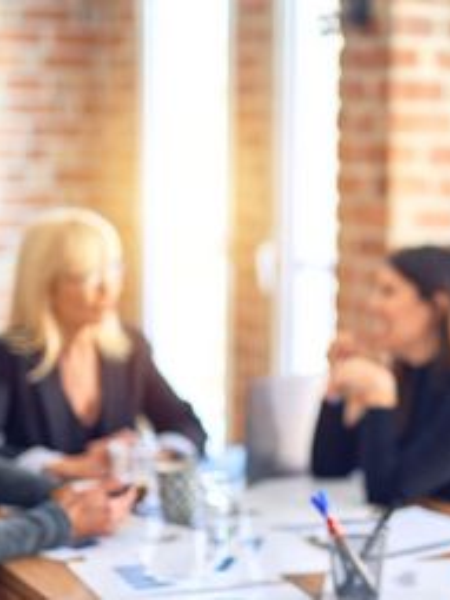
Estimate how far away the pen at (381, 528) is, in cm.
242.6
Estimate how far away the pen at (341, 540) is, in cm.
241.0
